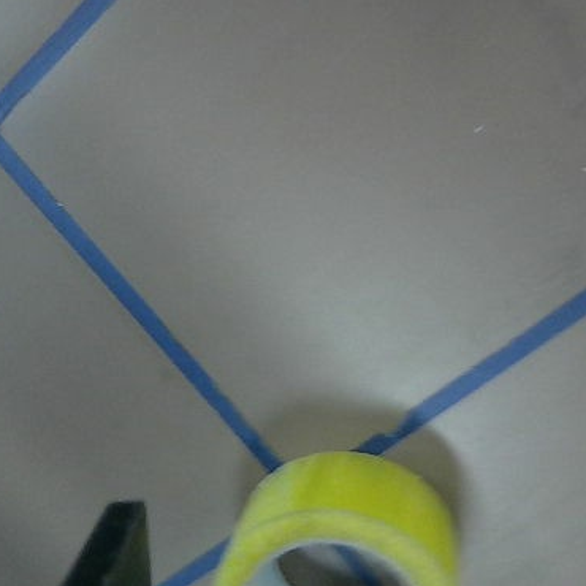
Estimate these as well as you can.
Query: How distant is the tape from the gripper fingertips?
Result: Estimated at 6.6 inches.
